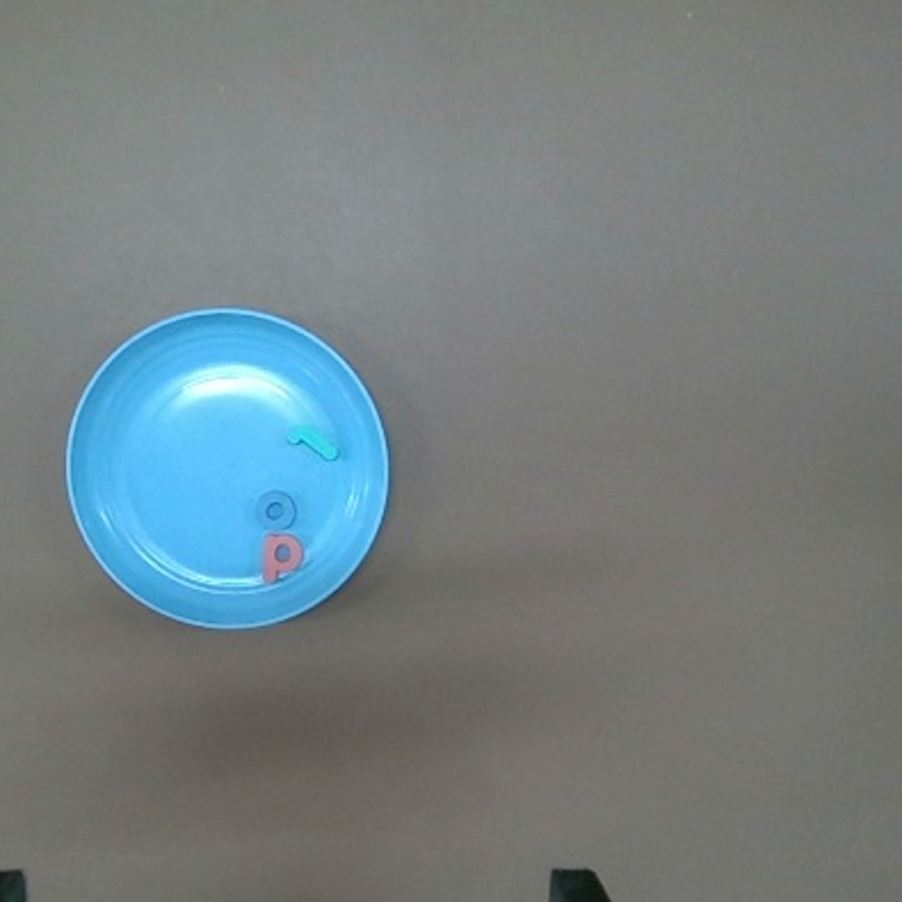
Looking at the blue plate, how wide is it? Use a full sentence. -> The span of the blue plate from edge to edge is 0.197 m.
